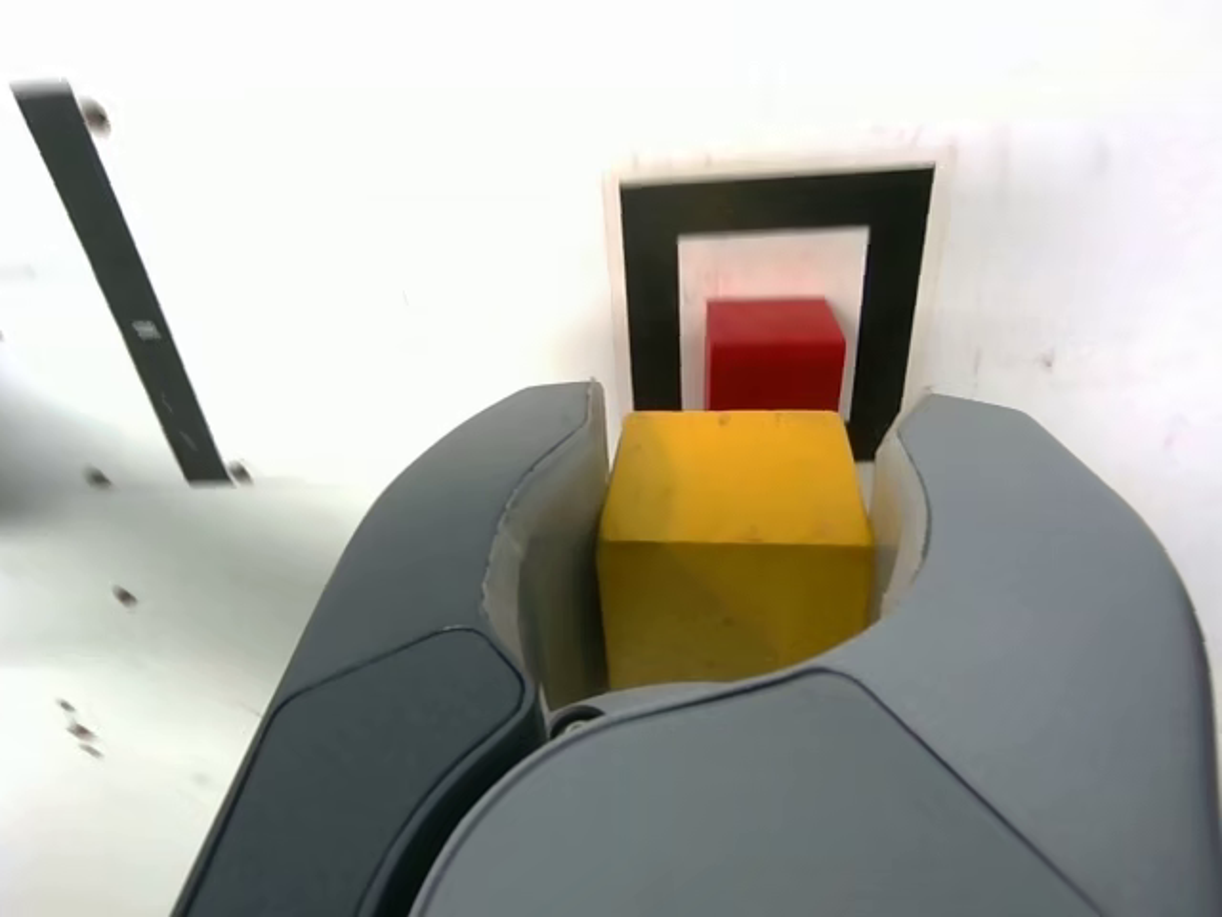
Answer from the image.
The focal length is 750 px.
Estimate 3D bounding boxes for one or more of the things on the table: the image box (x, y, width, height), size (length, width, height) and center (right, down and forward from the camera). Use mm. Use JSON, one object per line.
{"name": "red cube", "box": [705, 298, 141, 113], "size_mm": [39, 24, 41], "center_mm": [50, -36, 241]}

